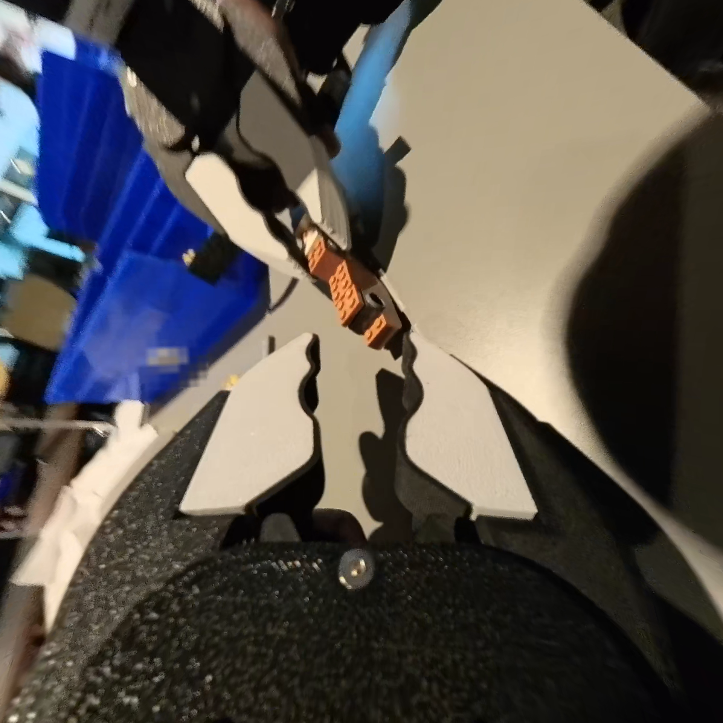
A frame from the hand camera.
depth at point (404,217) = 18.6 centimetres
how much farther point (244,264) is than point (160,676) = 24.4 centimetres
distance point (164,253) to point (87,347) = 20.8 centimetres
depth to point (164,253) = 42.8 centimetres
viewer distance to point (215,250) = 21.2 centimetres
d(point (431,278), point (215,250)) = 15.2 centimetres
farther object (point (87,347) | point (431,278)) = Point (87,347)
